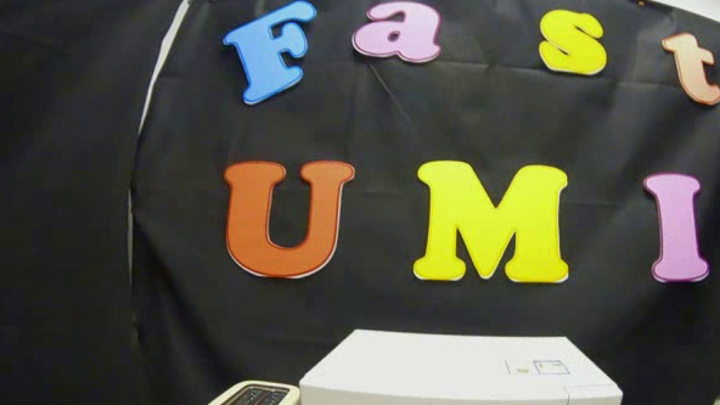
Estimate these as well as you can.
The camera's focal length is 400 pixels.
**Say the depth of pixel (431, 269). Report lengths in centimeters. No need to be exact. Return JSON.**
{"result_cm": 80}

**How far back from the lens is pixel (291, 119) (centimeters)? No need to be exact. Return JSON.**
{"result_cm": 92}

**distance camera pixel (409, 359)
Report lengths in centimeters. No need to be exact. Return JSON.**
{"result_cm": 51}

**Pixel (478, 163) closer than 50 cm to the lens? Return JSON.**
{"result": false}

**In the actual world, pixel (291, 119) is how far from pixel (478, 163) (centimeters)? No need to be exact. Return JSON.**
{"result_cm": 46}

